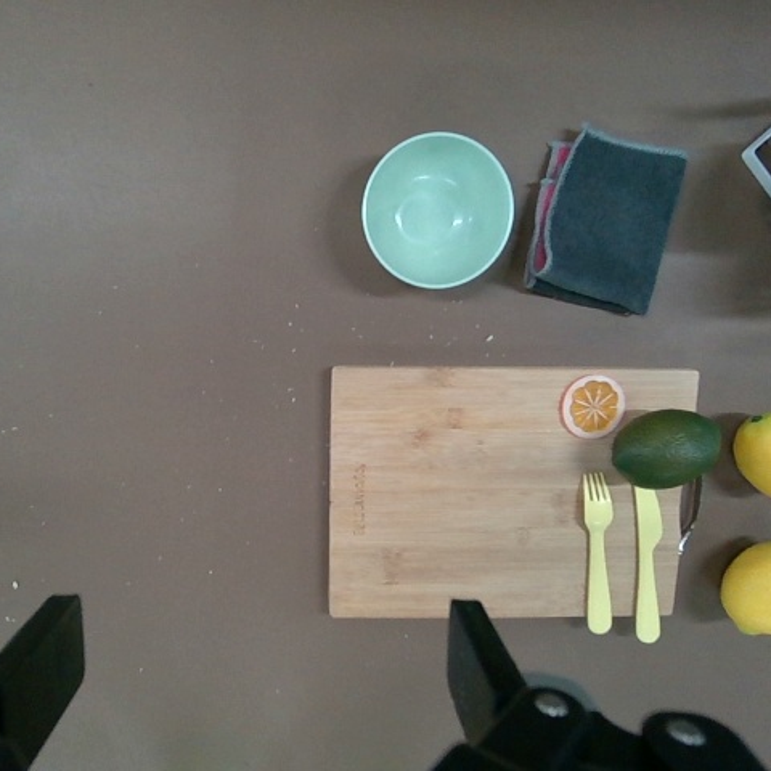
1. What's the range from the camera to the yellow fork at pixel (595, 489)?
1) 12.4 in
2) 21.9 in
2)
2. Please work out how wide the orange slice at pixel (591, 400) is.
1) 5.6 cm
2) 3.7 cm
1)
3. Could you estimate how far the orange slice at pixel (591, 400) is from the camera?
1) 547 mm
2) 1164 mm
1)
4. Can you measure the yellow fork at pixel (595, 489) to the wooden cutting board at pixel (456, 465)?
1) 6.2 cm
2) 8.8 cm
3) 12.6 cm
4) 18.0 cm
3)
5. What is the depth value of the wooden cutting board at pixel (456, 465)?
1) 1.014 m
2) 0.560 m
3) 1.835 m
2)
